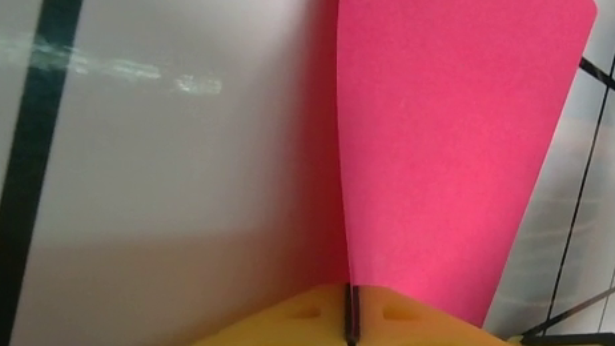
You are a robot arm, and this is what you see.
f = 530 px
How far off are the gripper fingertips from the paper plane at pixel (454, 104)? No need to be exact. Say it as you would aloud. five centimetres
